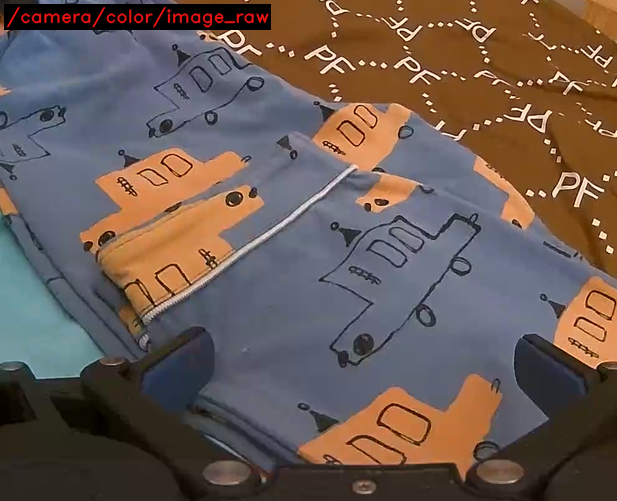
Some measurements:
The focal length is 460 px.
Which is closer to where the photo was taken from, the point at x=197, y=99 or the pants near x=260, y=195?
The pants near x=260, y=195
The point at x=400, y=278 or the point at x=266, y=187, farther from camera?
The point at x=266, y=187
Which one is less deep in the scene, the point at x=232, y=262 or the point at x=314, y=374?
The point at x=314, y=374
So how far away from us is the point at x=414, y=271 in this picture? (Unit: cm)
18.4 centimetres
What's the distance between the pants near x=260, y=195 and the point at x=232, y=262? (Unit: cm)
4.5 centimetres
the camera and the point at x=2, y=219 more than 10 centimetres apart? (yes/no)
Yes
